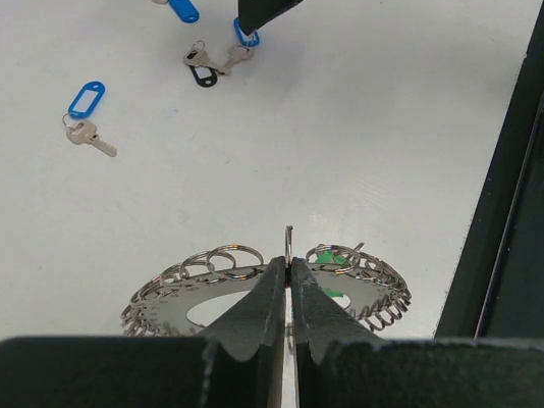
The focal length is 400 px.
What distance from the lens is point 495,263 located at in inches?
13.54

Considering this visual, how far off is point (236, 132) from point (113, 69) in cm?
14.8

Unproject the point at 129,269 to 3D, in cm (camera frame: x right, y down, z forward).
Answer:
(-11.4, 5.3, 32.5)

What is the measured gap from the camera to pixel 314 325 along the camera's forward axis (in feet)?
0.272

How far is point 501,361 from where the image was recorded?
1.23 inches

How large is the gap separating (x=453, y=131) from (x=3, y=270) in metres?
0.427

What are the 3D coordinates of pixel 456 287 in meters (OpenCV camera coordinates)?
(0.158, 0.071, 0.331)

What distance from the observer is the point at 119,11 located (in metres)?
0.461

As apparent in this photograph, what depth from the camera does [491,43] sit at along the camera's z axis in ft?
1.532

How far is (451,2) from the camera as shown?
49.7 centimetres

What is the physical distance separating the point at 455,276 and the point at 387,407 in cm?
34.4

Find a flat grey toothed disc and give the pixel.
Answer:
(362, 294)

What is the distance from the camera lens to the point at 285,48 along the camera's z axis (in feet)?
1.467

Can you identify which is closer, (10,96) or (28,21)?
(10,96)

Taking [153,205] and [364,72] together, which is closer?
[153,205]

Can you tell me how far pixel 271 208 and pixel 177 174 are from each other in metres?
0.091

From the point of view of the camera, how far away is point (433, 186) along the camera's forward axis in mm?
374

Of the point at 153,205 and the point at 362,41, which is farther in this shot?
the point at 362,41
